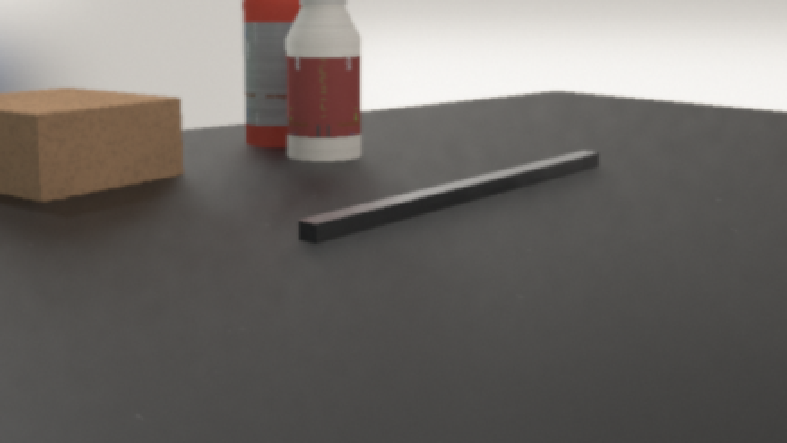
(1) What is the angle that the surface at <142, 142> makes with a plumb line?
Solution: 0°
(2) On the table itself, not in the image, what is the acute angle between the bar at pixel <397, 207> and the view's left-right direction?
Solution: 50°
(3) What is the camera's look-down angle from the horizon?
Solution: 13°
